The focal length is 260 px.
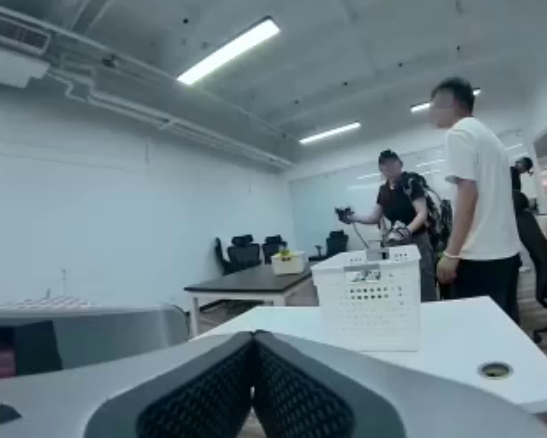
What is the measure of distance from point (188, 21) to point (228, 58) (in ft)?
3.432

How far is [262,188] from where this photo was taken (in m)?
5.753

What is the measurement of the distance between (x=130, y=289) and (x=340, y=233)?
4.246 meters

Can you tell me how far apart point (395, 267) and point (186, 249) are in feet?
12.141

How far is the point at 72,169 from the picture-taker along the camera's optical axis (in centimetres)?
257.4

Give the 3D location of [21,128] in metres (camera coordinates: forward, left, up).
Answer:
(2.068, 2.733, 0.941)

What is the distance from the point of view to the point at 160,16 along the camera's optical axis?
2.390 m

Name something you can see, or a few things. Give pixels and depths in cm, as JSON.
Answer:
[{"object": "basket", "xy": [365, 298], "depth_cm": 55.5}]

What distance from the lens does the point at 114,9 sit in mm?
2078

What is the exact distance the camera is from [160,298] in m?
3.355

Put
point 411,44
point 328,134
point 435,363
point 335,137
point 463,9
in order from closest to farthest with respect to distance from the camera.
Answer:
point 435,363 < point 463,9 < point 411,44 < point 328,134 < point 335,137

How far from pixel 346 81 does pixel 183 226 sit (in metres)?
3.996

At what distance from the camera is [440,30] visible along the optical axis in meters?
3.169

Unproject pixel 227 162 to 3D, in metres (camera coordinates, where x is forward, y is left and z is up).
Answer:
(4.904, 0.886, 1.085)

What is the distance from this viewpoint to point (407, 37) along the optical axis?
3.380 meters

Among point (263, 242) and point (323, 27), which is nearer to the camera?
point (323, 27)

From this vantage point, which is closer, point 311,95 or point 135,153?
point 135,153

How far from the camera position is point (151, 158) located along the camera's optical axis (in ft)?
11.590
